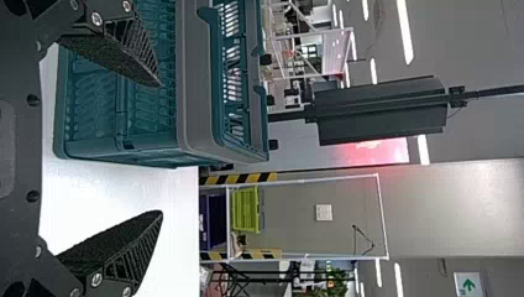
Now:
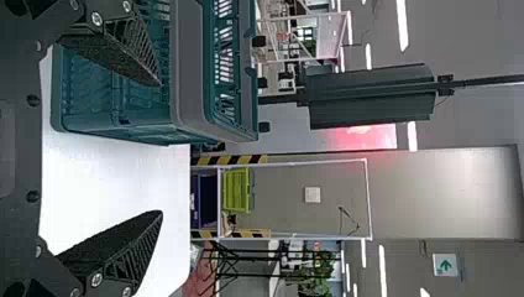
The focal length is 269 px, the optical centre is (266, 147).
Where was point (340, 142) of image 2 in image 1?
[350, 158]
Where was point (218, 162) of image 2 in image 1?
[226, 181]
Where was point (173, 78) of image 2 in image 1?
[180, 99]
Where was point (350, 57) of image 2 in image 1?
[355, 72]
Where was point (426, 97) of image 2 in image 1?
[438, 109]
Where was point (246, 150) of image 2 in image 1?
[255, 169]
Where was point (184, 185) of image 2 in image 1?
[193, 205]
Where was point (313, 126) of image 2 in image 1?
[322, 142]
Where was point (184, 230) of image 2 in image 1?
[193, 257]
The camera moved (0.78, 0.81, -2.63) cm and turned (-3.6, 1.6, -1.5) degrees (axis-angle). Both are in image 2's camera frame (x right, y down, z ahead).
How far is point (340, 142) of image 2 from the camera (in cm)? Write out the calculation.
Same point in image 1: (350, 158)
Lens distortion: small
Corrected for the turn = (350, 158) rotated by (3.6, -1.6, 1.5) degrees = (342, 143)
Parallax in x = 342 - 340 = 2 px, too small to triangulate
Depth ≈ 228.5 cm
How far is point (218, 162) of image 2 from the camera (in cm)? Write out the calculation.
Same point in image 1: (226, 181)
Lens distortion: small
Corrected for the turn = (226, 181) rotated by (3.6, -1.6, 1.5) degrees = (218, 163)
Parallax in y = 163 - 162 = 1 px, too small to triangulate
Depth ≈ 240.1 cm
